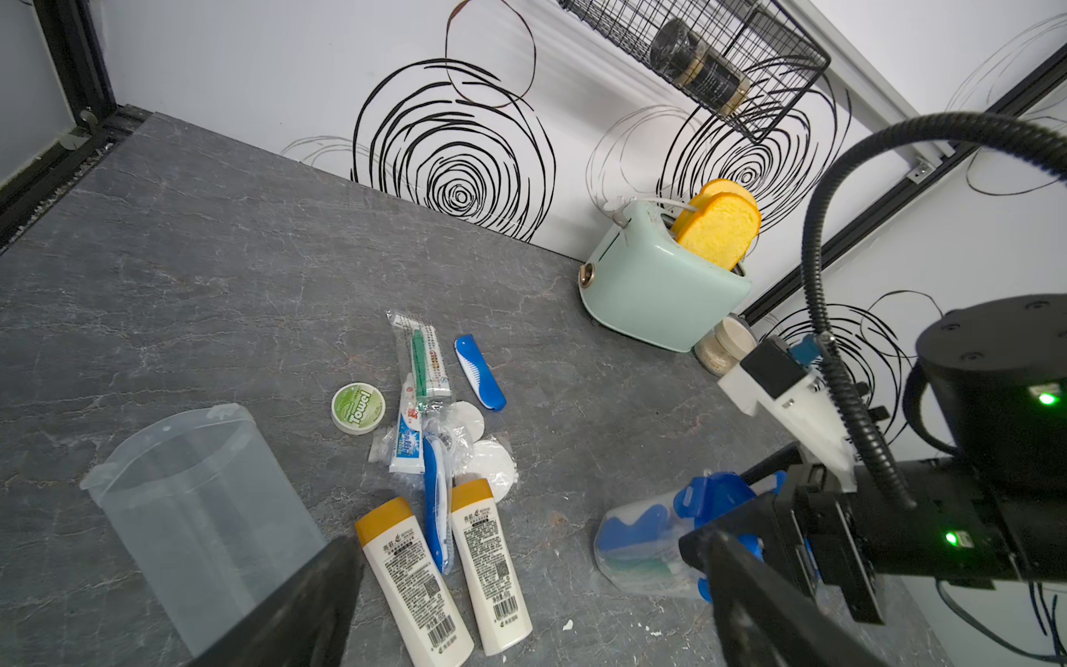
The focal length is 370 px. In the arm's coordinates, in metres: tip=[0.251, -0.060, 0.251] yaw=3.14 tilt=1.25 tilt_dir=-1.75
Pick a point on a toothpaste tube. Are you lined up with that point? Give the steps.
Toothpaste tube: pixel (405, 462)
Spot straight below the gripper: (364, 643)
Offset right in the image ≈ -0.002 m
Offset up in the image ≈ 0.114 m
Image right, in the arm's axes = (cos(yaw), sin(yaw)) = (cos(3.14), sin(3.14)) = (-1.000, 0.002)
Image up, in the arm's axes = (-sin(yaw), cos(yaw)) = (-0.002, -1.000)
Move = offset right × image right + offset up × image up = -0.002 × (-1.000, 0.002) + 0.114 × (-0.002, -1.000) = (0.002, -0.114) m
Target = tip + move = (0.251, -0.060) + (0.002, -0.114) = (0.253, -0.174) m
Distance to move = √(0.002² + (-0.114)²) = 0.114 m
Lined up (within 0.02 m)? 0.114 ≥ 0.02, so no
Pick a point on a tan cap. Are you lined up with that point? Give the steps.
Tan cap: pixel (379, 519)
Spot straight below the gripper: (364, 643)
Offset right in the image ≈ -0.012 m (measured in the arm's xy plane; from this camera angle, the point appears right of the landing spot)
Offset up in the image ≈ 0.069 m
Image right, in the arm's axes = (cos(yaw), sin(yaw)) = (cos(3.14), sin(3.14)) = (-1.000, 0.002)
Image up, in the arm's axes = (-sin(yaw), cos(yaw)) = (-0.002, -1.000)
Move = offset right × image right + offset up × image up = -0.012 × (-1.000, 0.002) + 0.069 × (-0.002, -1.000) = (0.012, -0.069) m
Target = tip + move = (0.251, -0.060) + (0.012, -0.069) = (0.263, -0.129) m
Distance to move = √(0.012² + (-0.069)²) = 0.070 m
Lined up (within 0.02 m)? 0.070 ≥ 0.02, so no
